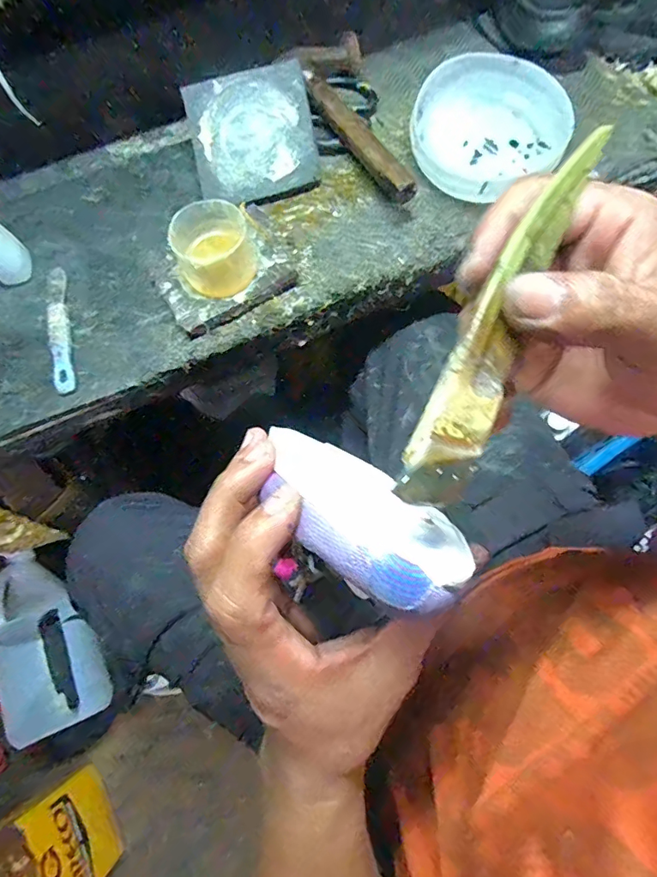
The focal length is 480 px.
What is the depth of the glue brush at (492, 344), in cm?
15.3
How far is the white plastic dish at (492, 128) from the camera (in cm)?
47.0
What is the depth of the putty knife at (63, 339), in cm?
44.1
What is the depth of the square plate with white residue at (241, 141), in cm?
46.5
